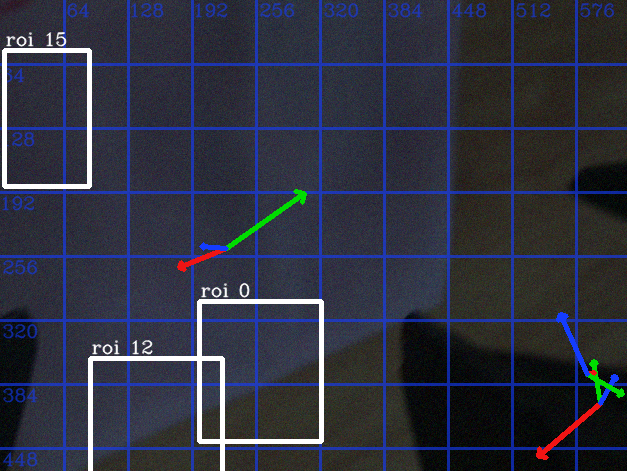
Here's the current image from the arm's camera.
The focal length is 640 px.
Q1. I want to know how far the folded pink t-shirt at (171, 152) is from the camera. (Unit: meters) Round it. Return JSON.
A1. {"estimate_m": 0.24}

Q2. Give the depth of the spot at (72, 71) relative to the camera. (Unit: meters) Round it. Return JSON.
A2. {"estimate_m": 0.21}

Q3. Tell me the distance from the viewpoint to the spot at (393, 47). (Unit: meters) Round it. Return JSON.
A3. {"estimate_m": 0.30}

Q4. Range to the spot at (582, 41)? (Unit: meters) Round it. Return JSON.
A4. {"estimate_m": 0.38}

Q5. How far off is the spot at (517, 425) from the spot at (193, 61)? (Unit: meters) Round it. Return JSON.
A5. {"estimate_m": 0.19}

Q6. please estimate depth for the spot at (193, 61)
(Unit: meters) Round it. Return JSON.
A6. {"estimate_m": 0.24}

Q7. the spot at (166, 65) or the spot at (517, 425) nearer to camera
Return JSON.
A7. {"estimate": "spot at (517, 425)"}

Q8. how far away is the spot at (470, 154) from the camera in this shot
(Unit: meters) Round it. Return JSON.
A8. {"estimate_m": 0.35}

